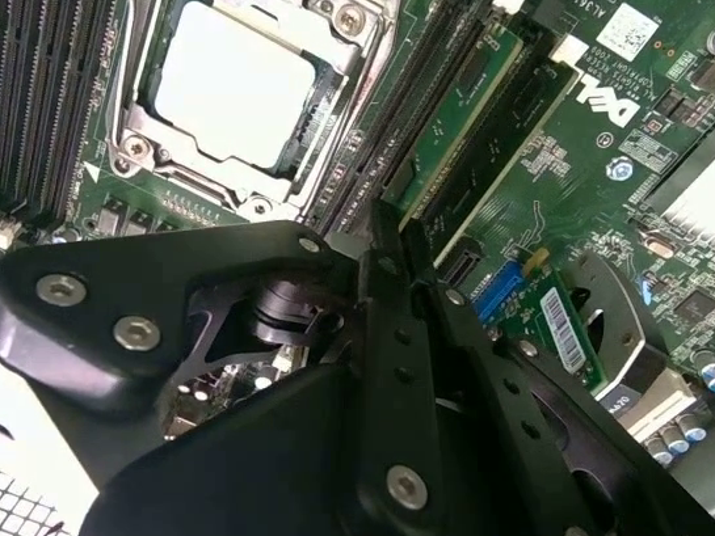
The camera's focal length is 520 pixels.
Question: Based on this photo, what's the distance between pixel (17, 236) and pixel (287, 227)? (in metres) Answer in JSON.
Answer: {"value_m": 0.128}

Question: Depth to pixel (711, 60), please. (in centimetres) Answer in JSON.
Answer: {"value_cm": 14.9}

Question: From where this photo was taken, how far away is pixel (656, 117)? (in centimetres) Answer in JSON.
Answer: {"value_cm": 15.9}

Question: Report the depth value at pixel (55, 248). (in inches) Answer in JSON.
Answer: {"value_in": 3.1}

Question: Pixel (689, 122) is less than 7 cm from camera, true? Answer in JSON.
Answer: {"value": false}

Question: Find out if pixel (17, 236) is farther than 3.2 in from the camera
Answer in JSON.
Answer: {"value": true}

